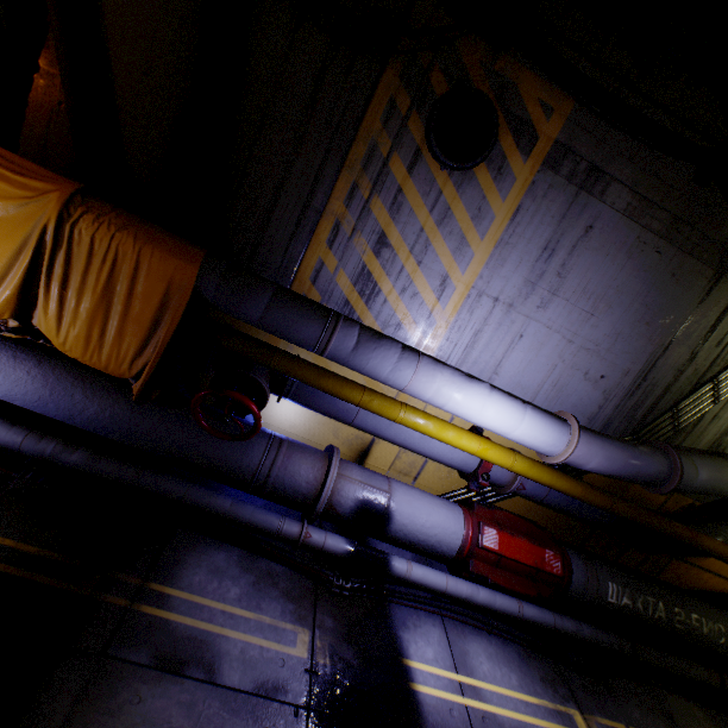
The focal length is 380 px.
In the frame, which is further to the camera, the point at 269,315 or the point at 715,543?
the point at 715,543

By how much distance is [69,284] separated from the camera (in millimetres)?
3466

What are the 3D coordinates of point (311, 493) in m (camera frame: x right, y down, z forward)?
(-0.60, 1.44, 4.27)

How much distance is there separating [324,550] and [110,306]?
10.6 feet

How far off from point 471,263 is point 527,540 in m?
3.60

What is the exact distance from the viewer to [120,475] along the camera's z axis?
359 cm

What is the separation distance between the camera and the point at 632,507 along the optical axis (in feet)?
16.1

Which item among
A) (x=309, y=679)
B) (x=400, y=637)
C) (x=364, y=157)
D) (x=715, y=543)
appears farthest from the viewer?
(x=715, y=543)

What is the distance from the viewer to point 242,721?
259cm

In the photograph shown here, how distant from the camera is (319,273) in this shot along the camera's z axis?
4.75 metres

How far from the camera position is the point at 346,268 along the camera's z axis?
4751 millimetres

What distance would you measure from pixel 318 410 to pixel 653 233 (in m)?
4.78

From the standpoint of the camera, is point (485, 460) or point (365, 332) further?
point (485, 460)

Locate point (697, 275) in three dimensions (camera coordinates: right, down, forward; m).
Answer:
(4.39, -1.17, 5.08)

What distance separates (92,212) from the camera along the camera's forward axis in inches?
129

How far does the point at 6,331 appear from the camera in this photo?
148 inches

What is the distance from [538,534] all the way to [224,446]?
4261mm

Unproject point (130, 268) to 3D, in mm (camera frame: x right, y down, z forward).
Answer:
(-2115, -869, 3399)

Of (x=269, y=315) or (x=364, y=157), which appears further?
(x=364, y=157)

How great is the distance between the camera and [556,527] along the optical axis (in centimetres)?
628

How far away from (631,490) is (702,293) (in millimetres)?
3127

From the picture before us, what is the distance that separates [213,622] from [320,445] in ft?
8.77

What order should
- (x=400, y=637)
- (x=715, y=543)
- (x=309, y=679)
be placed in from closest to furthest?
(x=309, y=679) < (x=400, y=637) < (x=715, y=543)
